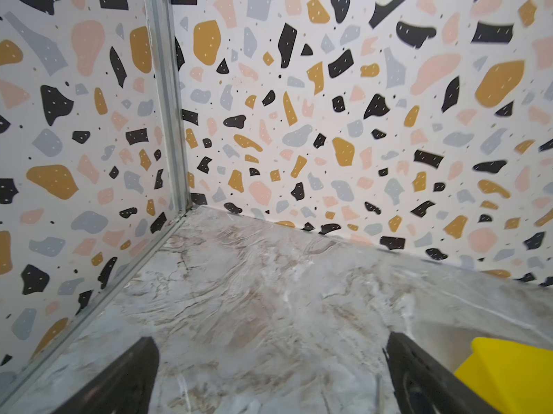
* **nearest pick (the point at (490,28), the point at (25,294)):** The point at (25,294)
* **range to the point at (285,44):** 15.9 inches
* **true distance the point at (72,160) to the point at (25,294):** 6.8 inches
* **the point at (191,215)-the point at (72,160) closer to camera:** The point at (72,160)
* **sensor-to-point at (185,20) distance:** 16.3 inches
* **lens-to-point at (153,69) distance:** 16.9 inches
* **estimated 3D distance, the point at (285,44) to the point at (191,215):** 14.7 inches
